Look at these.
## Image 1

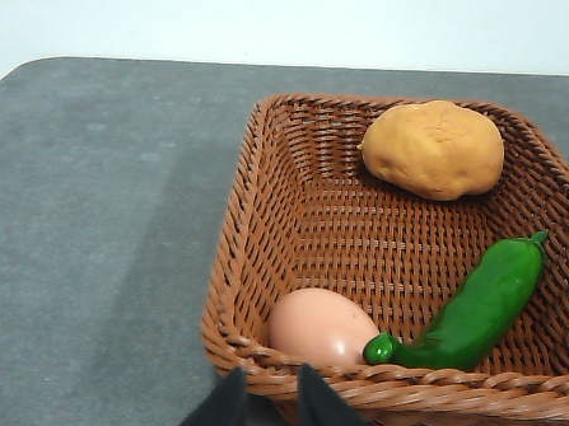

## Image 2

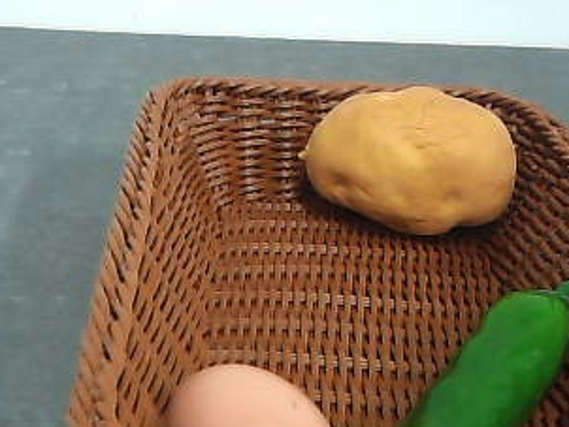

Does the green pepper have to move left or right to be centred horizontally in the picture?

left

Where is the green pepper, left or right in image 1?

right

